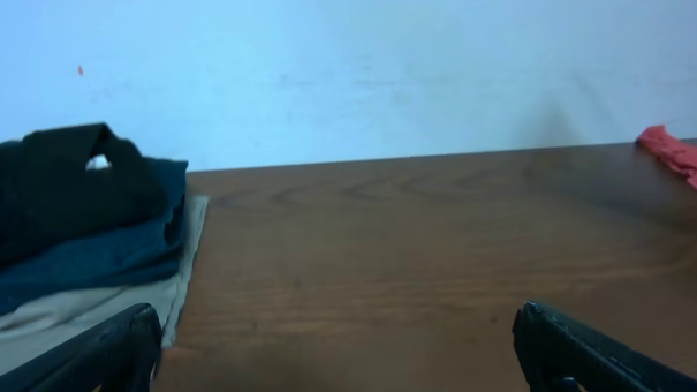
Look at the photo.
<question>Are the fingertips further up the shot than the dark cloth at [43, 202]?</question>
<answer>No</answer>
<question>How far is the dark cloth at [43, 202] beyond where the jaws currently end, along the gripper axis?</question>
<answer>24.0 cm</answer>
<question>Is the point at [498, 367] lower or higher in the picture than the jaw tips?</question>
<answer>Lower</answer>
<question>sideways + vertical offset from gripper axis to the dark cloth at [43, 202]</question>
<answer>Left by 28.2 cm, down by 9.3 cm</answer>
